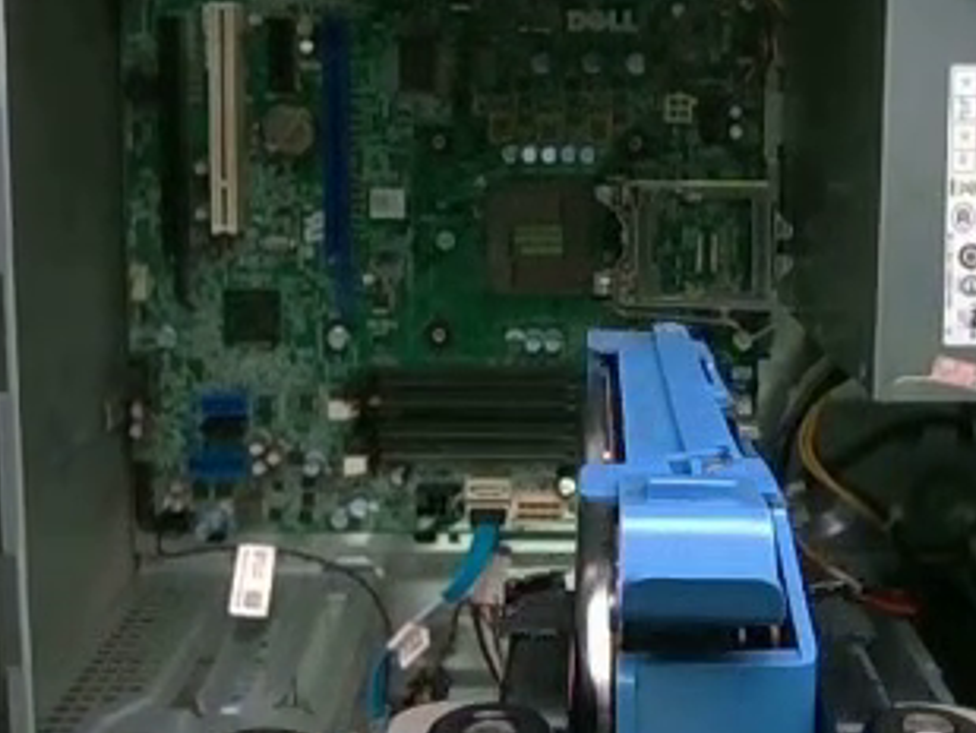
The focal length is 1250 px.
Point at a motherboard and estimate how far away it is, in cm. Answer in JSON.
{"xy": [421, 165], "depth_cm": 48.0}
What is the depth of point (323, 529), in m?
0.493
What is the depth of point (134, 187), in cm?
47.5
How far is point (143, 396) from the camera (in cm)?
48.1
